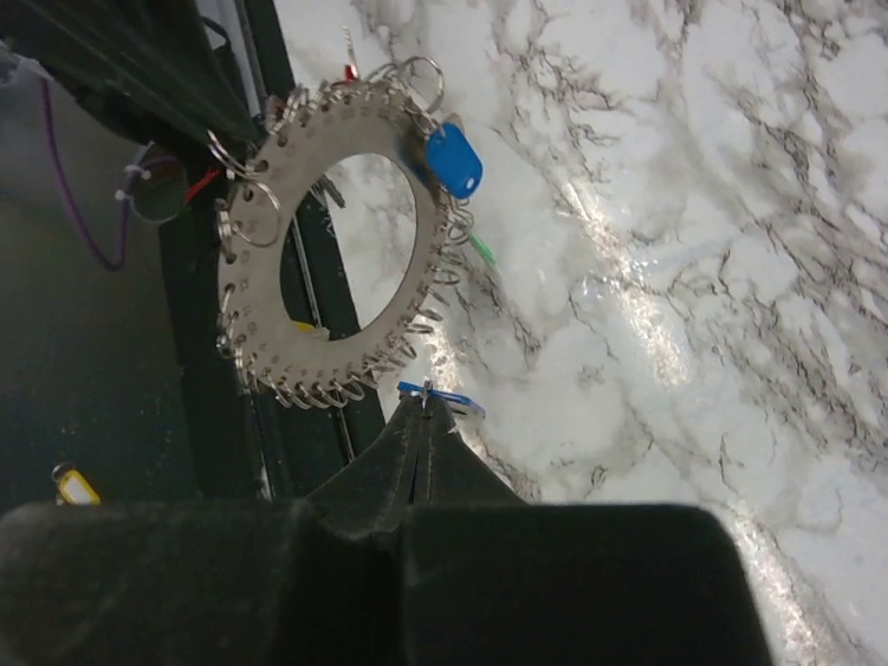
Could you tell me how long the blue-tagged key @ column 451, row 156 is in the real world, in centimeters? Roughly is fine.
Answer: 3 centimeters
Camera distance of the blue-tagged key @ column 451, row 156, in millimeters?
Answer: 240 millimeters
